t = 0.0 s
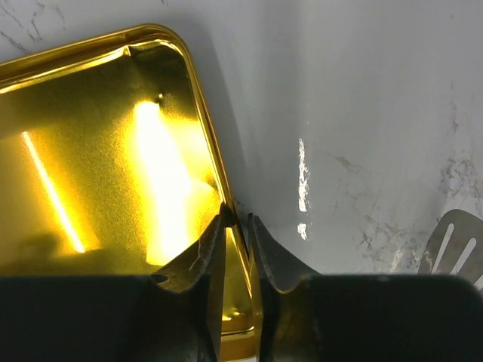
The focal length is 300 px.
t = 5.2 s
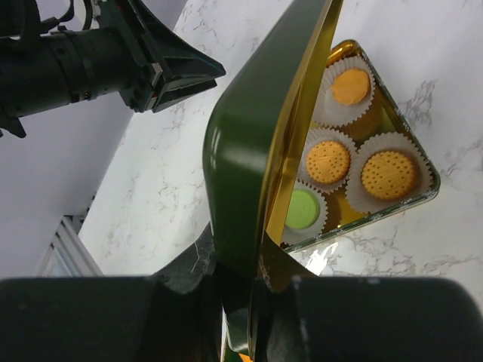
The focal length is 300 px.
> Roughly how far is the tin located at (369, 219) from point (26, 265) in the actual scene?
about 28.1 inches
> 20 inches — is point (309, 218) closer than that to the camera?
yes
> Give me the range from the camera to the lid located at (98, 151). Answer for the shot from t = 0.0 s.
about 5.6 inches
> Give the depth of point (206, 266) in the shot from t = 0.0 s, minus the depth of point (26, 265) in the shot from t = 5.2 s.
-21.9 inches
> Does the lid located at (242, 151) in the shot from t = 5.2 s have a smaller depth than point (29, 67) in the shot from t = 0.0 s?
yes
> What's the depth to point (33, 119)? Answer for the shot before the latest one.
about 5.4 inches
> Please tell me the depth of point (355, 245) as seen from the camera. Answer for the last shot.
about 12.1 inches
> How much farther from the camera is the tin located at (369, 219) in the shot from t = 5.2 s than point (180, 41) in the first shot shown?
5.6 inches
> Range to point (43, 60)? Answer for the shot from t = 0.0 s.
about 5.1 inches
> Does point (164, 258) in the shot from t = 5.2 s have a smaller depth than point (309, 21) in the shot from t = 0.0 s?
no
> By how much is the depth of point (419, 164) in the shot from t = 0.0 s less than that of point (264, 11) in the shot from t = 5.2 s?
11.3 inches
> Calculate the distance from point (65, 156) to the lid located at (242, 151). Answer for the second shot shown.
about 24.6 inches
